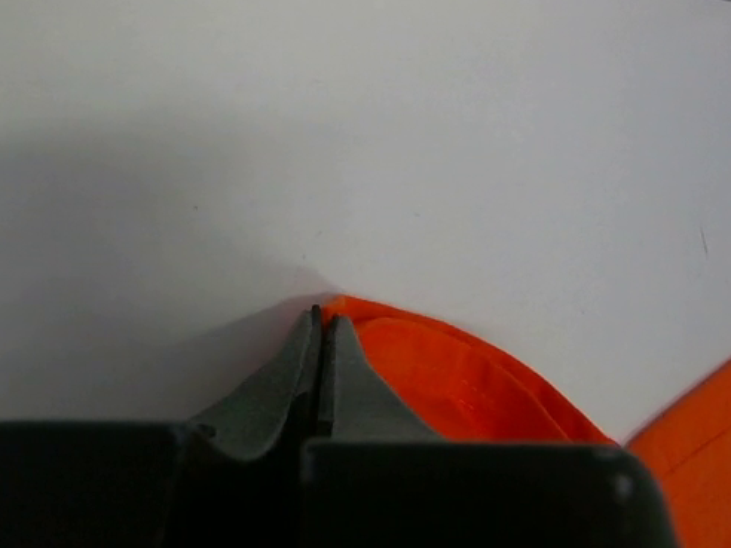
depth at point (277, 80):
16.0 cm.
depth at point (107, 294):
12.6 cm.
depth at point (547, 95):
26.0 cm.
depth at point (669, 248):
34.0 cm.
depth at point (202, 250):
14.2 cm.
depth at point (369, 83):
18.4 cm.
